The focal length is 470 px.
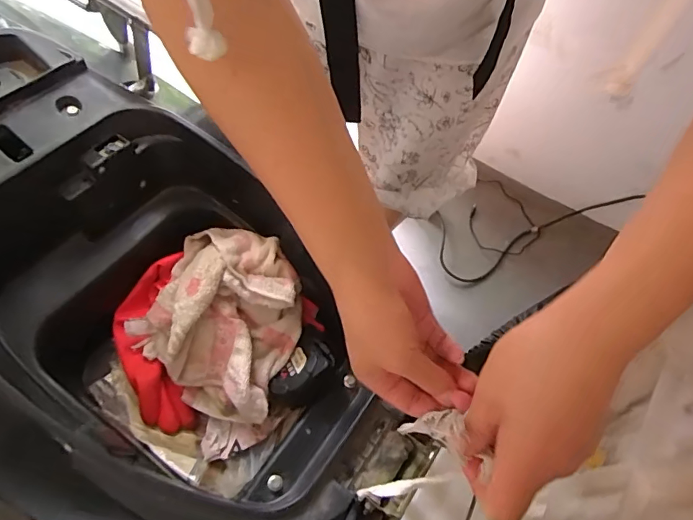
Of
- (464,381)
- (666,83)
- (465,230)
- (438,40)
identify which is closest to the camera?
(464,381)

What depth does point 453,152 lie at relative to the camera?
0.634m

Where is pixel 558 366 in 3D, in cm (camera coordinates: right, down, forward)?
(10.5, 5.2, 23.2)

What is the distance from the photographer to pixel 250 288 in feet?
1.741

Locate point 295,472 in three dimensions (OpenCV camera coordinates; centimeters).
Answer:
(-5.5, 22.9, 50.6)

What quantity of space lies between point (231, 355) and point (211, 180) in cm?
20.8

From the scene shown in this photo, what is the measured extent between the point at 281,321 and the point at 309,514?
21.2 cm

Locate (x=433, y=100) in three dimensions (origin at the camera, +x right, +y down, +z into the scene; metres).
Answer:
(0.101, -0.185, 0.546)

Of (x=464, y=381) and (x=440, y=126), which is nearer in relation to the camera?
(x=464, y=381)

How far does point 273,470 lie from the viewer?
0.506 meters

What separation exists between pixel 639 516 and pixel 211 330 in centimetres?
43.2

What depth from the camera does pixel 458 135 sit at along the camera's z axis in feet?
1.969

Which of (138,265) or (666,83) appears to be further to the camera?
(666,83)

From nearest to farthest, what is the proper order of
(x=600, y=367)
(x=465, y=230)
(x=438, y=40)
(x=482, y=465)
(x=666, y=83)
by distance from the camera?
(x=600, y=367)
(x=482, y=465)
(x=438, y=40)
(x=666, y=83)
(x=465, y=230)

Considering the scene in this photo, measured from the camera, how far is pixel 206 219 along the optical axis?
0.622 meters

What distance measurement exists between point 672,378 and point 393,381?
18.0 cm

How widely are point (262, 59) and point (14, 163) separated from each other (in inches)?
12.86

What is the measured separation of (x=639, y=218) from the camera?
9.60 inches

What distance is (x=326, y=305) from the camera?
614 millimetres

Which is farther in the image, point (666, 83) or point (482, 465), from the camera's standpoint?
point (666, 83)

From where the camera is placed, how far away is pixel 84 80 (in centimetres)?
49.8

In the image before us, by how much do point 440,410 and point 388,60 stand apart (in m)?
0.368

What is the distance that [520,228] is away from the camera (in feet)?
3.690
